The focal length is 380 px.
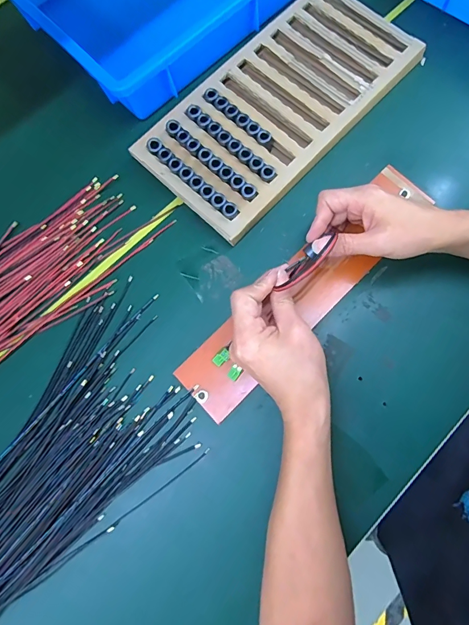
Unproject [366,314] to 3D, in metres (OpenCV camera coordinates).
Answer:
(0.148, -0.001, 0.410)

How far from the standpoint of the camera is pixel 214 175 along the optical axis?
0.432 m

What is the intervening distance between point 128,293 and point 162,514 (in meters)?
0.227

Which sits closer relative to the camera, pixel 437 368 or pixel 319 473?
pixel 319 473

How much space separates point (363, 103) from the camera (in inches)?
16.53

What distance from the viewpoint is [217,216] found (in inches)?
16.77

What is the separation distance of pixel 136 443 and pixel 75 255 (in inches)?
8.57

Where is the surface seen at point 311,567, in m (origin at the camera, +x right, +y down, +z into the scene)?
(0.062, 0.193, 0.318)

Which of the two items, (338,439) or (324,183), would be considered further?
(324,183)

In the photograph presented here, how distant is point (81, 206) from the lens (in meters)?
0.468

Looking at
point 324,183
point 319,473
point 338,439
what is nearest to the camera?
point 319,473

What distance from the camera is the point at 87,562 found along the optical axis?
0.414 m

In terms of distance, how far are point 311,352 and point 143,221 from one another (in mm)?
257

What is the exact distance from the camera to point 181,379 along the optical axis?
0.418 m

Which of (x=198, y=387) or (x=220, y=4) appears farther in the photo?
(x=220, y=4)

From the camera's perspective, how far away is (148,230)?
0.457 meters

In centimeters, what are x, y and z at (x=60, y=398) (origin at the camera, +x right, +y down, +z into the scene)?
(-17.6, 8.3, 43.4)

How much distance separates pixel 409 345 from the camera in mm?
402

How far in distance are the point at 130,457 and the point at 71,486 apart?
0.059 meters

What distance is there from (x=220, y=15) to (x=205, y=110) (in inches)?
6.32

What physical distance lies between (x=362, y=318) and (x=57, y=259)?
353 millimetres

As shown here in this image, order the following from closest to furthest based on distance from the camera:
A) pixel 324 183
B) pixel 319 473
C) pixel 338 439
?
1. pixel 319 473
2. pixel 338 439
3. pixel 324 183

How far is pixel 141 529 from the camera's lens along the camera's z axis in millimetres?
413
